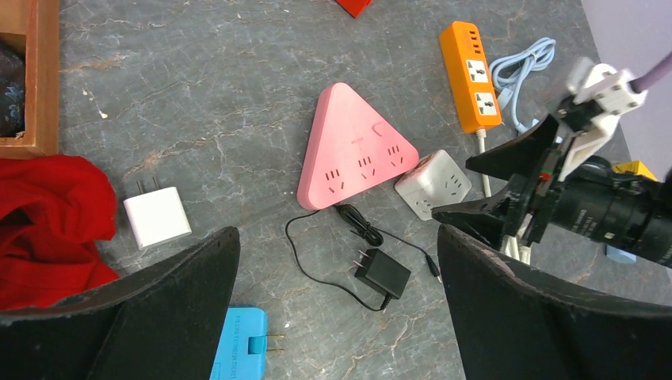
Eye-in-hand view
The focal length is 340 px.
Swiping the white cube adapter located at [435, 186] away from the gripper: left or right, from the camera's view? right
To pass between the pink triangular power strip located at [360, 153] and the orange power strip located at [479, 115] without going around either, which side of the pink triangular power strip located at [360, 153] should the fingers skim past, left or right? right
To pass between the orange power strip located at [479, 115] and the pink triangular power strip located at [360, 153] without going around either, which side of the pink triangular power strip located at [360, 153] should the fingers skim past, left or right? right
